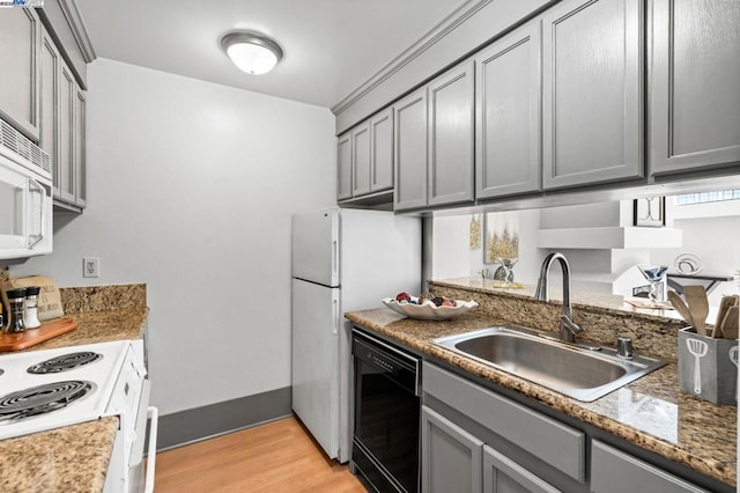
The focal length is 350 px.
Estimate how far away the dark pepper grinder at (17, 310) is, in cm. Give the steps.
Opposite edges: (15, 288), (15, 333)
Physical size ≈ 19.4 cm
Size in the image = 333 − 288 = 45 px
Depth = focal length × physical size / size in the image = 350 × 19.4 / 45 = 150.9 cm
